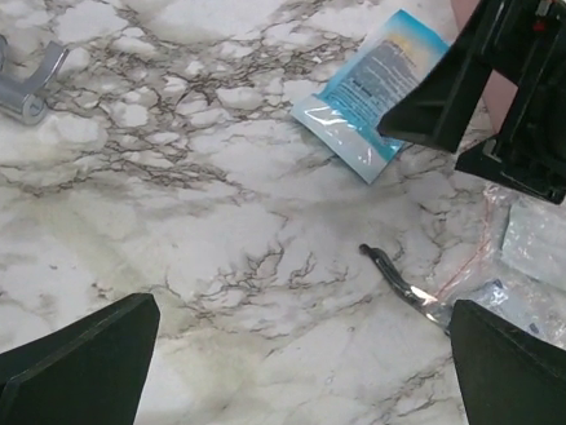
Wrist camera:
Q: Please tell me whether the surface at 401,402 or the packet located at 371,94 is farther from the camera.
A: the packet located at 371,94
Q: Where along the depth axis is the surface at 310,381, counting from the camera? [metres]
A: 0.385 m
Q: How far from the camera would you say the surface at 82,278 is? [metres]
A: 0.392 m
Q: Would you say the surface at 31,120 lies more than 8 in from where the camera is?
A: yes
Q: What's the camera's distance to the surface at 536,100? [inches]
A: 10.8 in
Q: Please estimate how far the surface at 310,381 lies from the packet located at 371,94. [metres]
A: 0.254 m
